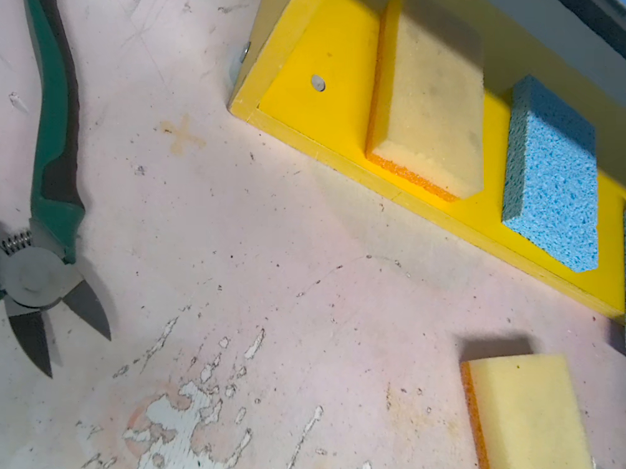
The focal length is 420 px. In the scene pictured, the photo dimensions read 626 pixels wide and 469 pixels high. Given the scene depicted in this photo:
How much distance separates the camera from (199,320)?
0.186m

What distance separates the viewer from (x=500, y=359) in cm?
25.3

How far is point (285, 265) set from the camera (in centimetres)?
22.0

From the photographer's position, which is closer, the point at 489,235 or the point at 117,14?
the point at 117,14

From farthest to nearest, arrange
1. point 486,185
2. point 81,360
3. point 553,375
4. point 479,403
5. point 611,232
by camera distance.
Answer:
1. point 611,232
2. point 486,185
3. point 553,375
4. point 479,403
5. point 81,360

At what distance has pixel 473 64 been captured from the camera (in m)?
0.296

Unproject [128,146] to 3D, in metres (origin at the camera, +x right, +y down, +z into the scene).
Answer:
(-0.090, -0.039, 0.194)

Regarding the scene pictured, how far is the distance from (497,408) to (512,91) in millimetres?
223

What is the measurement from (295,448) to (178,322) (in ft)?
0.258

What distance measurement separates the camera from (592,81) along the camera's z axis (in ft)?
1.499

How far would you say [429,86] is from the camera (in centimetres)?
26.7

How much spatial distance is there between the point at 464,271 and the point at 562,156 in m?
0.118

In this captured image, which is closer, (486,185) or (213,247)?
(213,247)

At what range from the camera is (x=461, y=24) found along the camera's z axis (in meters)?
0.301

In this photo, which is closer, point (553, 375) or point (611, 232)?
point (553, 375)

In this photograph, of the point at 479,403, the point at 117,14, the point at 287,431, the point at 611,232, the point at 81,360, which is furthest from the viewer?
the point at 611,232

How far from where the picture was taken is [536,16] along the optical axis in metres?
0.440

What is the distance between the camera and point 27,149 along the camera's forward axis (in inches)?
6.67

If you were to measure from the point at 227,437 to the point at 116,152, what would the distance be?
133 millimetres

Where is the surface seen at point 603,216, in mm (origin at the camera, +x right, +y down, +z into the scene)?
(222, -10, 370)

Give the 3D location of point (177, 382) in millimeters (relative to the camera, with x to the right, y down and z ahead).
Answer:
(-60, 61, 172)

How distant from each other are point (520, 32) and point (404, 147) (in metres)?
0.214

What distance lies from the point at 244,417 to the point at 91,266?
0.093 m
